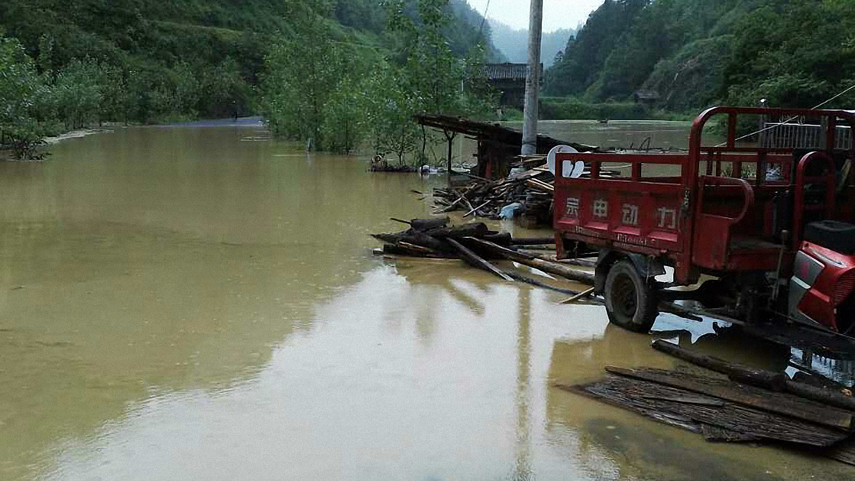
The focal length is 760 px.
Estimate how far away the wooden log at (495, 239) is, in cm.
1108.6
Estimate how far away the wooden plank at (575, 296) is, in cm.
866.4
